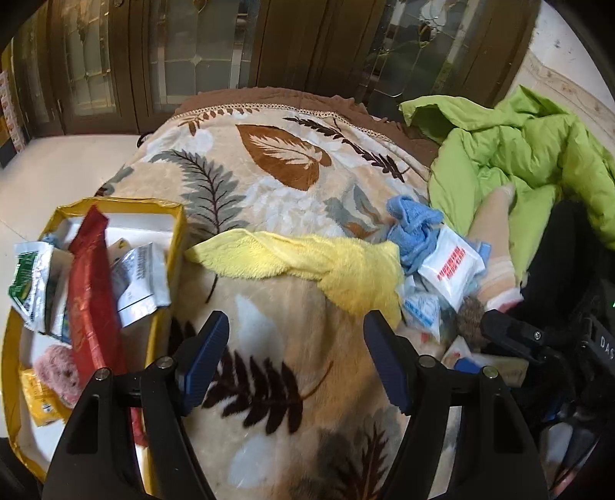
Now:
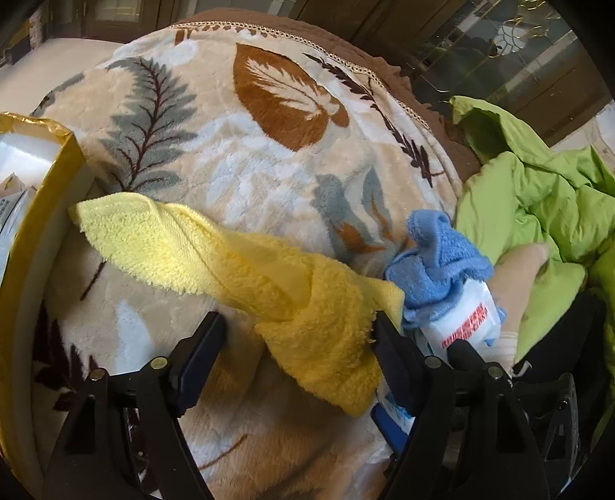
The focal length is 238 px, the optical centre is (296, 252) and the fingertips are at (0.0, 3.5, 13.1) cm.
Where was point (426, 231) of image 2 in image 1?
[397, 208]
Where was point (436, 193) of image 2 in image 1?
[408, 185]
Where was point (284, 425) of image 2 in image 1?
[355, 348]
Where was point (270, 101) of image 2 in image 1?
[279, 164]
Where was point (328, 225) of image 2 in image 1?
[340, 225]
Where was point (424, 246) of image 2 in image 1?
[400, 218]
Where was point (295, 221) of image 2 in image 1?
[321, 228]
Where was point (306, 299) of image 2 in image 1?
[338, 260]
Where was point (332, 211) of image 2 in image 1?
[339, 217]
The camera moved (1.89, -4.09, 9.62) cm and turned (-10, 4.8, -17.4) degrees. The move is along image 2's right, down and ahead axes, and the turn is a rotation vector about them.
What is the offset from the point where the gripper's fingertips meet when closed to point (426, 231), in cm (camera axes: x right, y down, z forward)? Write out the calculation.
In image 1: (397, 208)
Lens distortion: noticeable, but triangulation still works here
Without the rotation = (397, 208) rotated by (10, -4.8, 17.4) degrees = (392, 196)
Parallax in y = 196 - 231 = -35 px
Pixels from centre = 196 - 252 = -56 px
Depth = (focal length * move down - pixels from centre * move ahead) / parallax = (238 * (-4.09) - (-56) * 9.62) / (-35) = (-973.42 - (-538.72)) / (-35) = -434.7 / (-35) = 12.4 cm
Right of the camera: about 7.7 cm
Down from the camera: about -1.2 cm
From the fingertips = (right, down, depth) - fingertips = (7.7, -1.2, 12.4) - (0.0, 3.5, 13.1) = (7.7, -4.7, -0.7) cm
Between the fingers? no
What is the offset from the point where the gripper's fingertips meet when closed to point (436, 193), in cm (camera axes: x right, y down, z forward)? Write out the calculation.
In image 1: (408, 185)
Lens distortion: too large to triangulate
Depth: about 24.2 cm
Right of the camera: about 16.7 cm
Down from the camera: about -7.0 cm
From the fingertips = (right, down, depth) - fingertips = (16.7, -7.0, 24.2) - (0.0, 3.5, 13.1) = (16.7, -10.5, 11.1) cm
Between the fingers? no
